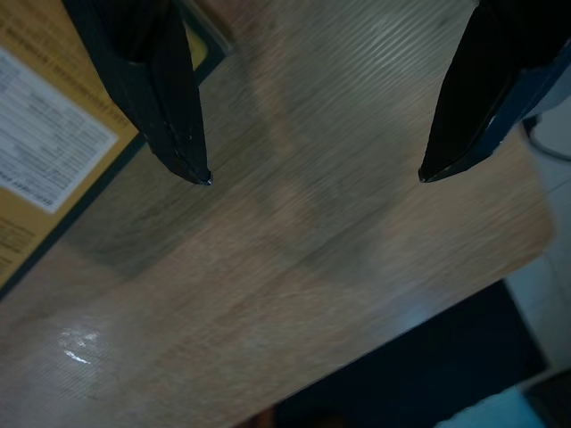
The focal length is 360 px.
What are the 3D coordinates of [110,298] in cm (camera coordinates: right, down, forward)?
(-13.1, 5.9, 26.2)

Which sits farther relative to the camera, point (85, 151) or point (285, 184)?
point (285, 184)

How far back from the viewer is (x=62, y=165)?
0.124m

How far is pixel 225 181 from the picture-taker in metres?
0.225

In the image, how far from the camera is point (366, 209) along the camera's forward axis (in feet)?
0.820

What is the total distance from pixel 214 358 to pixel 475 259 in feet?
0.788

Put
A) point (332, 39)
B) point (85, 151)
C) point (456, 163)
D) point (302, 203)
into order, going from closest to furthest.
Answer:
point (456, 163) < point (85, 151) < point (332, 39) < point (302, 203)

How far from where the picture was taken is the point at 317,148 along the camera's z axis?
8.69 inches

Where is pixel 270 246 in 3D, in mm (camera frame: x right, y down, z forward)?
(-10, 20, 256)

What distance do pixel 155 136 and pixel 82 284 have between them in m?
0.221

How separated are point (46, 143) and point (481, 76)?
131 millimetres

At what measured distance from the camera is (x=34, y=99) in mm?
110

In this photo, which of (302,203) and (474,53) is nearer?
(474,53)

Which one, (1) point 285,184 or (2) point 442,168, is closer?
(2) point 442,168

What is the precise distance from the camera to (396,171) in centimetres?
23.7

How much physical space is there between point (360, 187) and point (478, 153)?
0.157 m

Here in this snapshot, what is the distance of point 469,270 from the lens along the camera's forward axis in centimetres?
29.6

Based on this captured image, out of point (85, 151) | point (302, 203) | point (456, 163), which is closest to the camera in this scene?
point (456, 163)

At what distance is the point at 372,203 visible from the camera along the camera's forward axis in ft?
0.813

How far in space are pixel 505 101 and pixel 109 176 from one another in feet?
0.412

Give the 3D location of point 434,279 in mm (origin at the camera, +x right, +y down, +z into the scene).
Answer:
(126, 51, 296)

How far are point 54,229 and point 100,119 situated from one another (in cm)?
5.3

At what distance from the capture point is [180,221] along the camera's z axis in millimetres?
236
